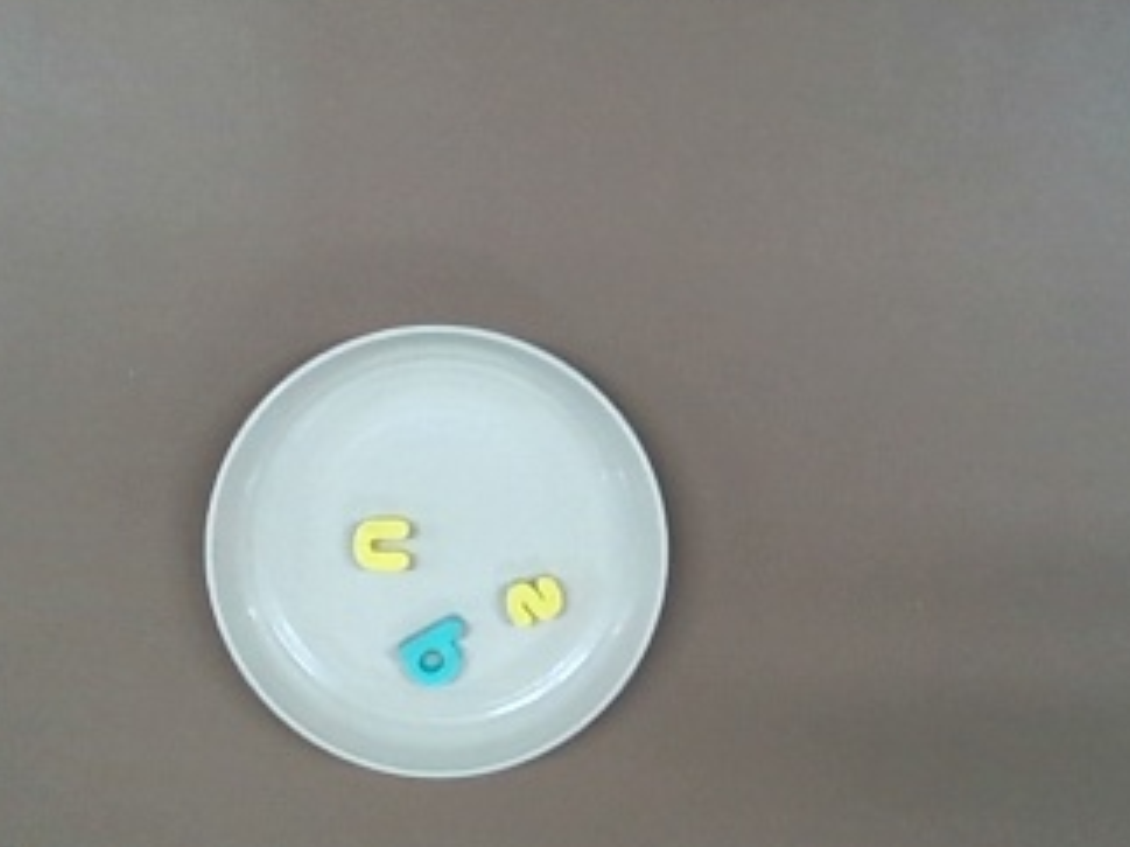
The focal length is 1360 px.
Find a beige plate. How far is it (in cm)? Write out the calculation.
Location: (516, 435)
Endpoints: (204, 553), (669, 553)
Span in the image = 669 - 204 = 465 px
Actual span ≈ 20.0 cm
Depth = focal length × actual span / span in the image = 1360 × 20.0 / 465 = 58.5 cm
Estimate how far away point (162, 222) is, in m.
0.59
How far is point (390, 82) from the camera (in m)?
0.58
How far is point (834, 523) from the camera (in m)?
0.60
